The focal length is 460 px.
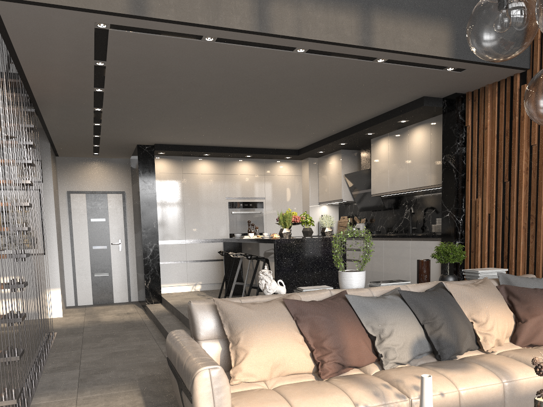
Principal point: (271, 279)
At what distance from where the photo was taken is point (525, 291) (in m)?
3.43

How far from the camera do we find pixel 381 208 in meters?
7.14

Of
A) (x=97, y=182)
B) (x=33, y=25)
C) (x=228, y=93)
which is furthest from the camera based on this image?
(x=97, y=182)

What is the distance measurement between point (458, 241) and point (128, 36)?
379cm

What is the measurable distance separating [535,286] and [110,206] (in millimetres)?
7116

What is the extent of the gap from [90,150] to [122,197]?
3.73 feet

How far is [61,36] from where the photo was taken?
3.28 metres

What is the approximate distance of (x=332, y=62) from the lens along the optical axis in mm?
3929

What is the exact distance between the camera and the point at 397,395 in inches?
96.3

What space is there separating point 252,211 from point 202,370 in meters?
6.43

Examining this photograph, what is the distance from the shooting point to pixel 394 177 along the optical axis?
6.32 meters

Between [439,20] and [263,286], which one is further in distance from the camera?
[439,20]

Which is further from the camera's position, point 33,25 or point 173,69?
point 173,69

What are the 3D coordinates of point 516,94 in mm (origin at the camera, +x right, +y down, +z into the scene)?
(2299, -1739, 4360)

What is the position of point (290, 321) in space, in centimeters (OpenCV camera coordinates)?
(12, 26, 280)

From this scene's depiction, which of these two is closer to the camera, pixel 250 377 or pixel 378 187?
pixel 250 377

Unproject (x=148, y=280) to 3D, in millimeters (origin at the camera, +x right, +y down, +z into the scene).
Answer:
(-1975, 17, 7466)

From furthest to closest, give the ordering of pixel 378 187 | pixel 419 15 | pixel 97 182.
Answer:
pixel 97 182, pixel 378 187, pixel 419 15

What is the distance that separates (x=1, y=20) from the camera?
9.93 feet

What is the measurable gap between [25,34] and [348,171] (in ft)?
17.5

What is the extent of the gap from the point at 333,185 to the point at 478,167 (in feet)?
10.8

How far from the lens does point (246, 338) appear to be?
2.66m

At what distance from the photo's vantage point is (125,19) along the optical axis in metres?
3.05
